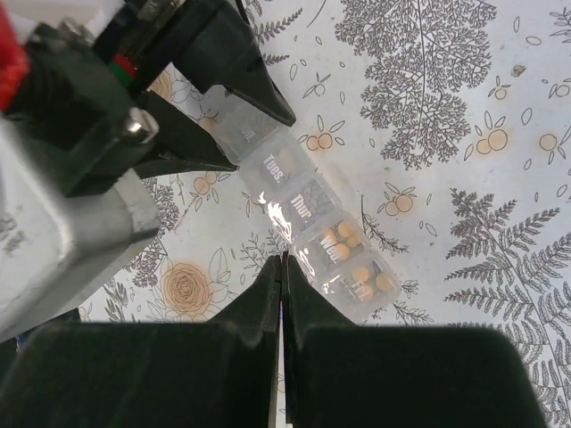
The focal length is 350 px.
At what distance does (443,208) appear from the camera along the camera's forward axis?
20.2 cm

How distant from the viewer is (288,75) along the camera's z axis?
0.720 ft

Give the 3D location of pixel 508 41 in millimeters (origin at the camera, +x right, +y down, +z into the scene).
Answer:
(119, -94, 184)

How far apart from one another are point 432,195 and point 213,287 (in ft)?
0.52

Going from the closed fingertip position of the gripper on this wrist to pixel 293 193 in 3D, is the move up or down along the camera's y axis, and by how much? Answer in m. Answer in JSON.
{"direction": "up", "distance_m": 0.034}

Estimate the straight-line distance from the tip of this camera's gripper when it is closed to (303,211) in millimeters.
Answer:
80

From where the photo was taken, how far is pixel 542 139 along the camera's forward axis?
184 millimetres

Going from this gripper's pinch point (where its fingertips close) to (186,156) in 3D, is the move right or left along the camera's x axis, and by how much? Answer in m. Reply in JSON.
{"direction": "left", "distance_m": 0.048}

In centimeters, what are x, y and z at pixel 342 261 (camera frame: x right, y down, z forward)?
(3.5, 2.8, 22.1)

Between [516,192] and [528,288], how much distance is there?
5.4cm

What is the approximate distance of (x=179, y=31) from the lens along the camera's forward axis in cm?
9.8

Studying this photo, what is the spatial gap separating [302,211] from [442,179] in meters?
0.08

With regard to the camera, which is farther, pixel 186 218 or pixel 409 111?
pixel 186 218

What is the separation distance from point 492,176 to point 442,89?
0.184 feet

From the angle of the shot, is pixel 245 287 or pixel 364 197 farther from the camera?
pixel 245 287

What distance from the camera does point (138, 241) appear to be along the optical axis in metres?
0.07

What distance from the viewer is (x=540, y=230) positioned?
189 millimetres

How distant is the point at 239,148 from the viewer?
0.744 feet

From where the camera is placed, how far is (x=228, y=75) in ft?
0.41

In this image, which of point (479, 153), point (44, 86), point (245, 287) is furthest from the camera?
point (245, 287)

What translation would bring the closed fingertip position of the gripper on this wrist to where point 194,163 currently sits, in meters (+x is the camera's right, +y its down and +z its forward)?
(-0.046, -0.047, 0.030)

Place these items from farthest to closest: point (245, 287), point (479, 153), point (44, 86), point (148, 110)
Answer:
point (245, 287) → point (479, 153) → point (148, 110) → point (44, 86)

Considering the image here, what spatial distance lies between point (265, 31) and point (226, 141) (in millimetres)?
73

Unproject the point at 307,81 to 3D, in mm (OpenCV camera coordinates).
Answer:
(13, -84, 217)

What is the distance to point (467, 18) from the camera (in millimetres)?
188

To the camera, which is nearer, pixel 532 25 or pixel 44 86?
pixel 44 86

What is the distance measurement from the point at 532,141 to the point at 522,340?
111 mm
